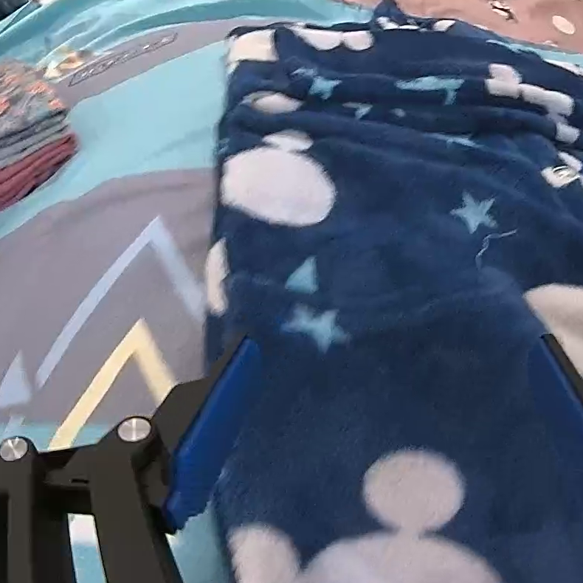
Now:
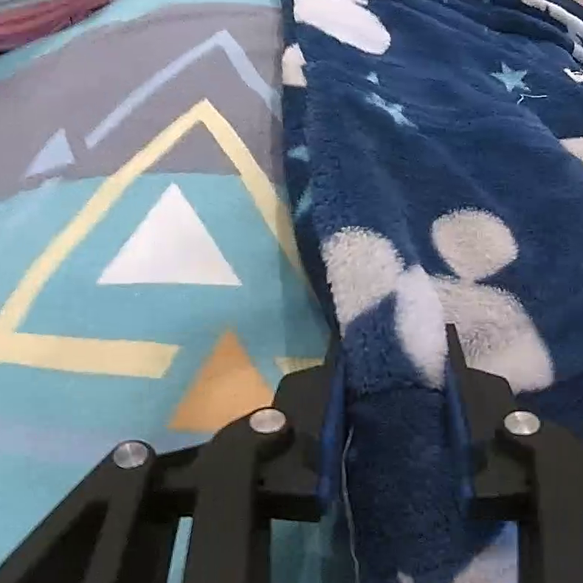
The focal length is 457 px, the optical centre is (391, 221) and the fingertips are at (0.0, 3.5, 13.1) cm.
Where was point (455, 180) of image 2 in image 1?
[392, 406]
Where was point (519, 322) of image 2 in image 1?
[472, 573]
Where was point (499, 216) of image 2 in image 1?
[442, 449]
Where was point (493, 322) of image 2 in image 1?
[440, 577]
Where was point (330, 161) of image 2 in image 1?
[240, 430]
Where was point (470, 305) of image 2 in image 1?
[410, 565]
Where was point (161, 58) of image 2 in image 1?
[101, 261]
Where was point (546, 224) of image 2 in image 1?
[498, 451]
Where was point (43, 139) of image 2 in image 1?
[5, 364]
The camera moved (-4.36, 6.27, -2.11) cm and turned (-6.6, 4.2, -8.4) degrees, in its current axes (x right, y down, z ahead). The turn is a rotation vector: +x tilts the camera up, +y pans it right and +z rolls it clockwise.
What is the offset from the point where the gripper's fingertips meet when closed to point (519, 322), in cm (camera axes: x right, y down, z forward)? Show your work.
Same point in image 1: (472, 573)
Lens distortion: too large to triangulate
Depth ≈ 13.8 cm
Right of the camera ≈ 4.1 cm
Down from the camera ≈ 3.2 cm
From the fingertips = (right, down, depth) − fingertips = (4.1, 3.2, 13.8) − (0.0, 3.5, 13.1) = (4.1, -0.3, 0.7) cm
Between the fingers? maybe
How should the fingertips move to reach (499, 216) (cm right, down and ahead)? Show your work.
Same point in image 1: (442, 449)
Lens distortion: too large to triangulate
Depth ≈ 16.5 cm
Right of the camera = (x − centre x) × depth ÷ focal length = (499 − 391) × 16.5 ÷ 457 = 3.9 cm
Down from the camera = (y − centre y) × depth ÷ focal length = (216 − 221) × 16.5 ÷ 457 = -0.2 cm
From the fingertips = (right, down, depth) − fingertips = (3.9, -0.2, 16.5) − (0.0, 3.5, 13.1) = (3.9, -3.7, 3.4) cm
Between the fingers? no
